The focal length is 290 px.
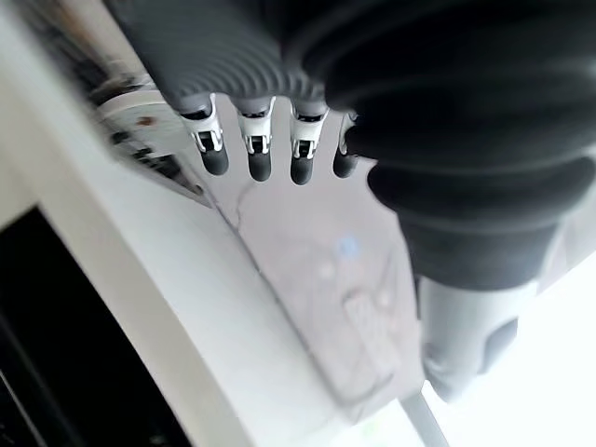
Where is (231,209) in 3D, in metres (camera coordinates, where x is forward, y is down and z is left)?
(0.806, -0.082, 0.204)

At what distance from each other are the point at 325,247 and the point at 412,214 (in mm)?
737

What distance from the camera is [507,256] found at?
6.9cm

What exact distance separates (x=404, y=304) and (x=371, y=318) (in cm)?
10.7

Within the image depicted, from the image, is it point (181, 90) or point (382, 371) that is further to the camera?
point (382, 371)

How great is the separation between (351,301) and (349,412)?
289 millimetres

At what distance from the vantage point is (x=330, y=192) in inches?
32.17

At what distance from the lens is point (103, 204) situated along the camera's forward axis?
265mm

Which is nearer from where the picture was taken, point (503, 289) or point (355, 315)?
point (503, 289)

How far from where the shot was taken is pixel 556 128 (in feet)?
0.166

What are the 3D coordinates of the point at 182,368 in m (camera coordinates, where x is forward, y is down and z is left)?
(0.251, 0.111, 0.105)

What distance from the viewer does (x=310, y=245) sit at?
807 mm

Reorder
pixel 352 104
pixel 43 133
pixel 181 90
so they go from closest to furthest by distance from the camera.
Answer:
pixel 352 104
pixel 181 90
pixel 43 133

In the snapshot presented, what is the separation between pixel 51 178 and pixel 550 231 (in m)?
0.356

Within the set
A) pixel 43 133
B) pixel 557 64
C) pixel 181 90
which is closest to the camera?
pixel 557 64

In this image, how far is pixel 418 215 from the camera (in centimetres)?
7.1

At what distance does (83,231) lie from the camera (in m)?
0.262

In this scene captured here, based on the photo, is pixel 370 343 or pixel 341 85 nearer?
pixel 341 85

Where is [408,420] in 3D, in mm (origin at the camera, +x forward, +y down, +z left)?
(790, 492, -280)

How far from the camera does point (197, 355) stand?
252 millimetres

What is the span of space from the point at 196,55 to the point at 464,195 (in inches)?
2.94

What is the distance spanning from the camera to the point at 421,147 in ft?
0.199

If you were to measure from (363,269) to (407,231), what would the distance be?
74.6 cm
